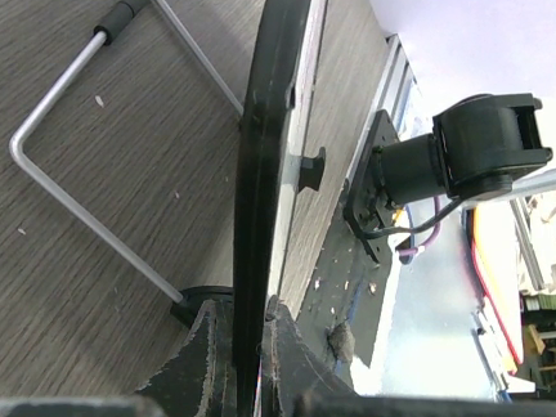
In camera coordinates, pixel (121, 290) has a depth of 0.225 meters.
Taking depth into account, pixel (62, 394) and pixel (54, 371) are 0.010 meters apart.
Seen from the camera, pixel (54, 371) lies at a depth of 0.188 meters.
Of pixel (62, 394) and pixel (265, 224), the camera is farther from pixel (62, 394).
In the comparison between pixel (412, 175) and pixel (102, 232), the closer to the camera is pixel (102, 232).
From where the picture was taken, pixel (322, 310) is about 0.384 meters away.
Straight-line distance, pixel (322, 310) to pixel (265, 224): 0.311 meters.
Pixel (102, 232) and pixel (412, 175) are 0.346 meters apart.
